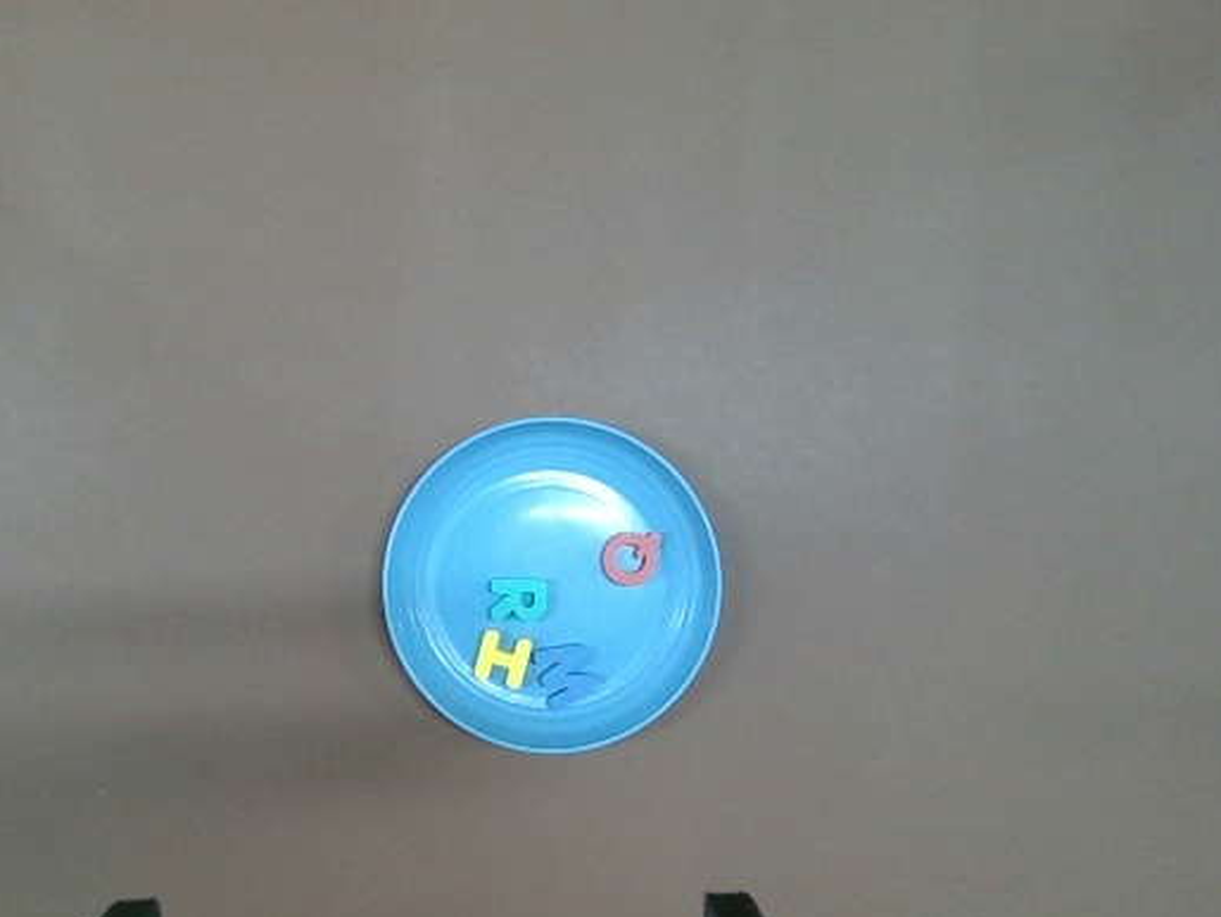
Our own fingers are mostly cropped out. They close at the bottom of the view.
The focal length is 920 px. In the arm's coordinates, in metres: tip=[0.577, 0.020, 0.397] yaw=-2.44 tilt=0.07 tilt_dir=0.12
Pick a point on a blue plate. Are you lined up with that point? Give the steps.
Blue plate: at (552, 583)
Spot straight below the gripper: (513, 623)
Gap right in the image ~ 0.024 m
Gap up in the image ~ 0.024 m
Image right, in the arm's axes = (cos(yaw), sin(yaw)) = (cos(-2.44), sin(-2.44)) = (-0.764, -0.645)
Image up, in the arm's axes = (-sin(yaw), cos(yaw)) = (0.645, -0.764)
Move = gap right * image right + gap up * image up = 0.024 * (-0.764, -0.645) + 0.024 * (0.645, -0.764) = (-0.003, -0.034) m
Goal = tip + move = (0.577, 0.020) + (-0.003, -0.034) = (0.574, -0.014) m
Length of the move = sqrt((-0.003)**2 + (-0.034)**2) = 0.034 m
Lined up (within 0.02 m)? 0.034 >= 0.02, so no
